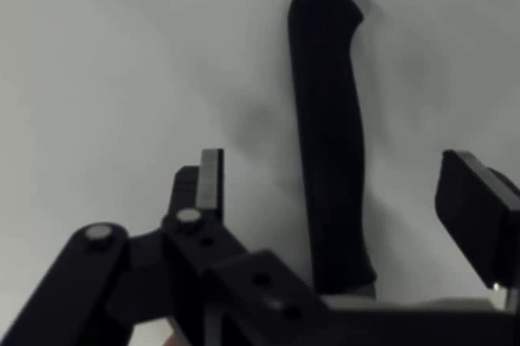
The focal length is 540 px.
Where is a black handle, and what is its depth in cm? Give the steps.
Location: (326, 17)
Edge pixels: (299, 138), (362, 135)
Size in pixels = sqrt((362 - 299)**2 + (138 - 135)**2) = 63 px
True size ~ 2.0 cm
Distance from the camera = focal length * true size / size in pixels = 540 * 2.0 / 63 = 17.1 cm
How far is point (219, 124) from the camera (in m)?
0.185
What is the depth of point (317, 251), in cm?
17.8
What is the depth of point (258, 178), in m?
0.185
